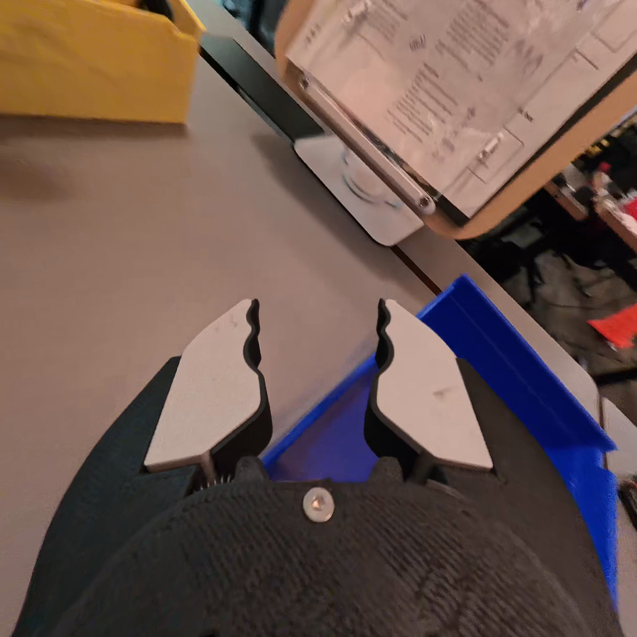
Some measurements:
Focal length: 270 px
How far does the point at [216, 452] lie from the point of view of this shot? The camera is 63 millimeters from the point at [216, 452].
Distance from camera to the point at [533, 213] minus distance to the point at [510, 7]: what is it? Roughly 1243 millimeters.
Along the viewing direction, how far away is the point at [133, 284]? About 229 millimeters from the camera.
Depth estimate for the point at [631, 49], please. Looks like 234 millimeters.
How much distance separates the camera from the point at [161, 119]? About 320 millimeters.
